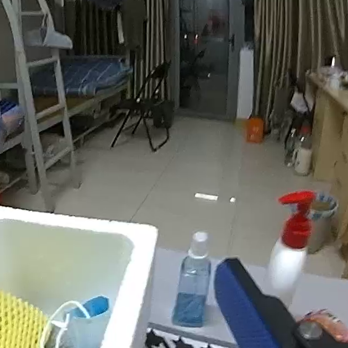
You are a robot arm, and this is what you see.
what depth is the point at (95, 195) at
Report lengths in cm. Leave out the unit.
220.9
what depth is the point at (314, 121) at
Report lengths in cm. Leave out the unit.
272.5
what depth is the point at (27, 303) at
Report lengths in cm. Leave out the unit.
29.6
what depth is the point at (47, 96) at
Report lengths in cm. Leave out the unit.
272.7
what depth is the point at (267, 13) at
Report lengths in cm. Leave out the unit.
320.9
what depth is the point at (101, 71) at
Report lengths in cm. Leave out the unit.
329.8
